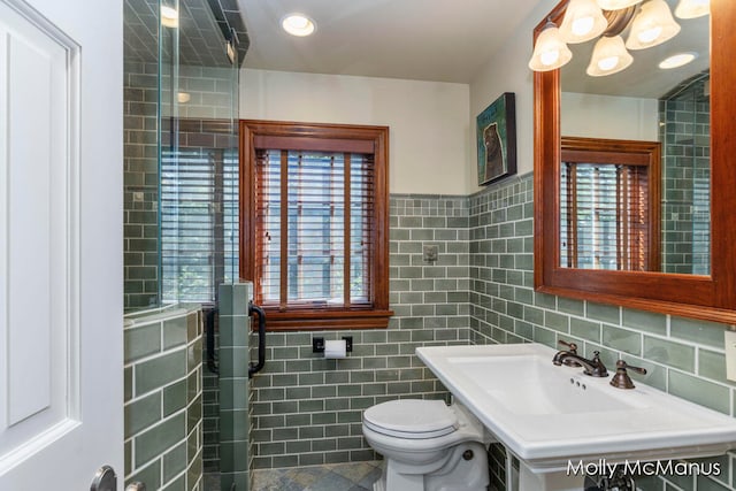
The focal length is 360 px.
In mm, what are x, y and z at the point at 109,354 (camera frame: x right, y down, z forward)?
(-425, 180, 587)

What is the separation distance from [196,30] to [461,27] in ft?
4.19

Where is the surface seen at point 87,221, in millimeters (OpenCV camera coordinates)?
(-419, -36, 534)

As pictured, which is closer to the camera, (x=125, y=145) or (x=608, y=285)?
(x=125, y=145)

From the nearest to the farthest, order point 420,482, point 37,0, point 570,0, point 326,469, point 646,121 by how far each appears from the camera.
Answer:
point 37,0, point 646,121, point 570,0, point 420,482, point 326,469

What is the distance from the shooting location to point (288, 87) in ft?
7.58

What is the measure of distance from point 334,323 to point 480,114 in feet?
5.31

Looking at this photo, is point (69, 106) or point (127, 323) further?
point (127, 323)

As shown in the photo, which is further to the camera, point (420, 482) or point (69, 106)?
point (420, 482)

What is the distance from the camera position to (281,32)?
1917mm

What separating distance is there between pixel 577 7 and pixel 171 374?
1733mm

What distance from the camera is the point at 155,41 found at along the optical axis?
3.56 ft

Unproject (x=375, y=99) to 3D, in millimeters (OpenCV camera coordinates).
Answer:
(50, -977, 2385)

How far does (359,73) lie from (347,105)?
0.21 metres

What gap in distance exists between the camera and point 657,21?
3.54 feet

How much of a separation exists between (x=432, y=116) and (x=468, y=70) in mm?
350

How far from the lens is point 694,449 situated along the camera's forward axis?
0.83 metres

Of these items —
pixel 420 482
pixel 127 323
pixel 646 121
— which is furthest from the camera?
pixel 420 482

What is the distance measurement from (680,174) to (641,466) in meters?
0.86

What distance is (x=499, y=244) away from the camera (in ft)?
6.68

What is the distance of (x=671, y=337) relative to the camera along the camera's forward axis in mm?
1046

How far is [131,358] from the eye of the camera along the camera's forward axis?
2.63 ft

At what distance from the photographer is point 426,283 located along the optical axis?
242 cm
